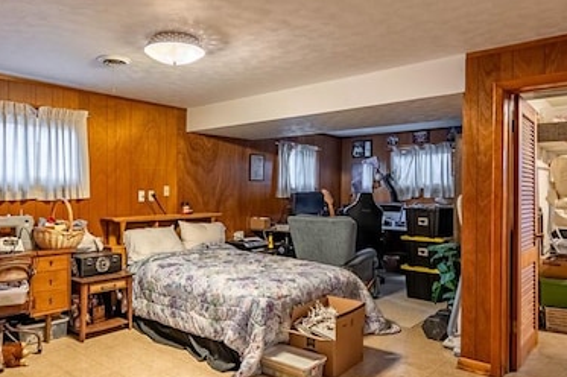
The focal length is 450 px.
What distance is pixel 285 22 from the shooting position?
108 inches

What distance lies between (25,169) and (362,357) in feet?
10.8

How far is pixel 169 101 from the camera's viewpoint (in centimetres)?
492

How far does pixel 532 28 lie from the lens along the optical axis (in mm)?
2951

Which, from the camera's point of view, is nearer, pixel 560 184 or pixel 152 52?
pixel 152 52

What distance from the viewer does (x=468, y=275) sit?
3.43 metres

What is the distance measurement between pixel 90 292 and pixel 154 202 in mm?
1509

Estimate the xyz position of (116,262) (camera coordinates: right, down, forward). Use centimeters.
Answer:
(-156, 69, 402)

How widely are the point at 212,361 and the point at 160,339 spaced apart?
716 millimetres

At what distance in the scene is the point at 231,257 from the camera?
14.6ft

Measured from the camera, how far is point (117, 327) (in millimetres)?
3993

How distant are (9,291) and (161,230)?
1727mm

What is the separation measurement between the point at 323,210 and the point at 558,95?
3.42 m

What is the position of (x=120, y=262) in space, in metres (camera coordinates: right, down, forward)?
(-1.54, 0.69, 4.07)

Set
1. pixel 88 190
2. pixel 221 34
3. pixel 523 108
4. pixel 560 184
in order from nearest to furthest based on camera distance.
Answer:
1. pixel 221 34
2. pixel 523 108
3. pixel 88 190
4. pixel 560 184

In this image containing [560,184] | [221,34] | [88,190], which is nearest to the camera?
[221,34]

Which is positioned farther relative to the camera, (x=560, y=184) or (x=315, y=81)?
(x=560, y=184)

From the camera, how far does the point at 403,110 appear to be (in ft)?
13.7

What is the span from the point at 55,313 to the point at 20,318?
0.32 meters

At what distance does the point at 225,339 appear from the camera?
10.5 feet

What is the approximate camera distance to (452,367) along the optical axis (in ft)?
11.3

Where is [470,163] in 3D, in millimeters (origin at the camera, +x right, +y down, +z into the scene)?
(1319, -176, 3433)

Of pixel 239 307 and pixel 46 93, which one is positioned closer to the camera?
pixel 239 307
